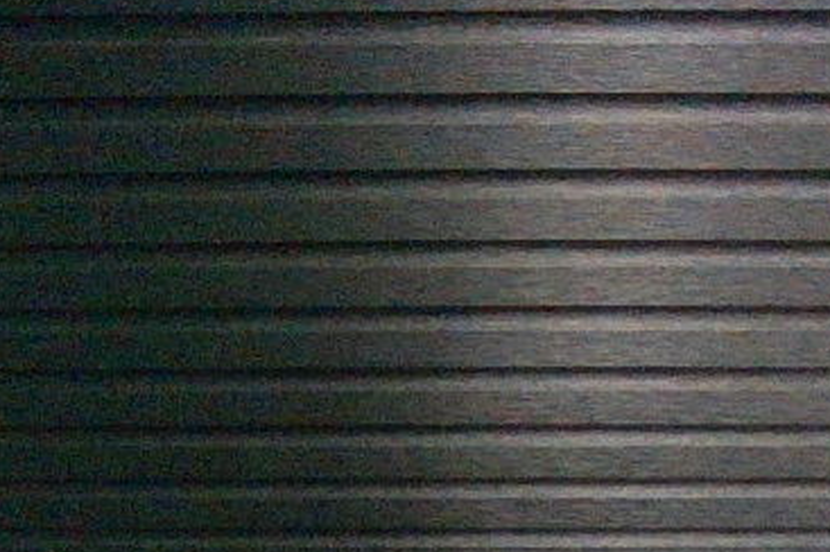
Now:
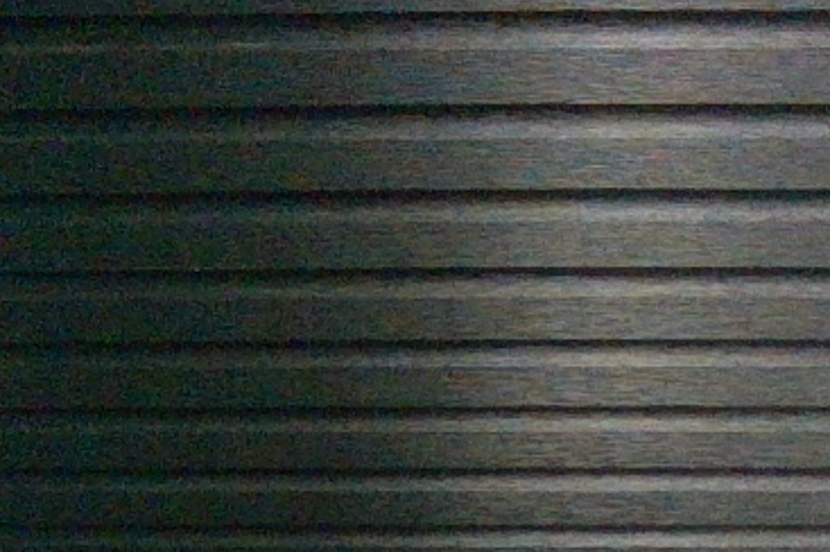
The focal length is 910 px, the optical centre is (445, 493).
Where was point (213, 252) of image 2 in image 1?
[222, 232]
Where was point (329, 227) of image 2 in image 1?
[330, 208]
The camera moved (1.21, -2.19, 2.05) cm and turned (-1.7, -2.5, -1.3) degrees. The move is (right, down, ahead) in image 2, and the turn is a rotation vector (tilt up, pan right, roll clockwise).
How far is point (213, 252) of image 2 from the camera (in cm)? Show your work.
In image 1: (222, 232)
Lens distortion: small
With the camera's turn undone = (222, 232) rotated by (1.7, 2.5, 1.3) degrees = (268, 201)
Parallax in x = 268 - 213 = 55 px
Pixels from centre = 268 - 445 = -177 px
Depth = (focal length * move right - pixels from centre * move ahead) / parallax = (910 * 1.21 - (-177) * 2.05) / 55 = (1101.1 - (-362.85)) / 55 = 1463.95 / 55 = 26.6 cm
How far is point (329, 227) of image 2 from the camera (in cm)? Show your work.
In image 1: (330, 208)
Lens distortion: small
With the camera's turn undone = (330, 208) rotated by (1.7, 2.5, 1.3) degrees = (376, 177)
Parallax in y = 177 - 227 = -50 px
Pixels from centre = 177 - 493 = -316 px
Depth = (focal length * move down - pixels from centre * move ahead) / parallax = (910 * (-2.19) - (-316) * 2.05) / (-50) = (-1992.9 - (-647.8)) / (-50) = -1345.1 / (-50) = 26.9 cm
